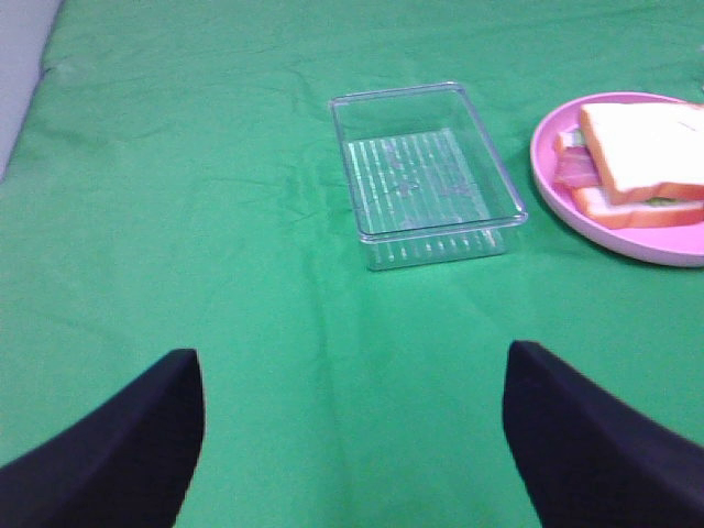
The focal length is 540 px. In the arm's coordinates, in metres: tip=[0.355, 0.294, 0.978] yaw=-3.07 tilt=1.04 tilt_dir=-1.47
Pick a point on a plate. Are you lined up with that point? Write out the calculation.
Plate: at (671, 246)
Spot straight below the gripper: below the picture
Error right in the picture ≈ 0.261 m
Error up in the picture ≈ 0.230 m
Picture right, in the arm's axes = (cos(yaw), sin(yaw)) = (cos(-3.07), sin(-3.07)) = (-0.997, -0.072)
Picture up, in the arm's axes = (-sin(yaw), cos(yaw)) = (0.072, -0.997)
Move = error right × picture right + error up × picture up = 0.261 × (-0.997, -0.072) + 0.230 × (0.072, -0.997) = (-0.244, -0.248) m
Target = tip + move = (0.355, 0.294) + (-0.244, -0.248) = (0.111, 0.046) m
Length of the move = √((-0.244)² + (-0.248)²) = 0.348 m
Lined up (within 0.02 m)? 0.348 ≥ 0.02, so no
